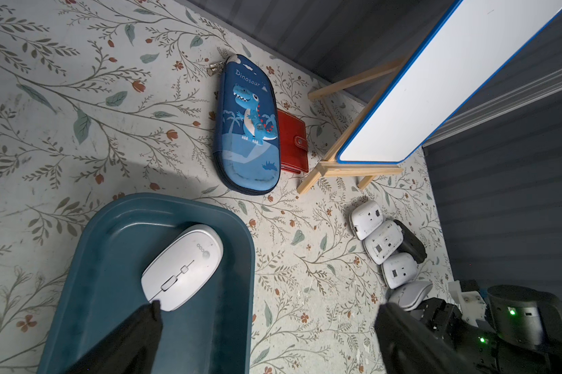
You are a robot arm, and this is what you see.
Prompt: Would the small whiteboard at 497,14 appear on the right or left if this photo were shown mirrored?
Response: left

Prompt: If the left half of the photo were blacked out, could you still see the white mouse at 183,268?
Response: no

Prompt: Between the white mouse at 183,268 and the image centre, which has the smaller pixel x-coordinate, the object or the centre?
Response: the object

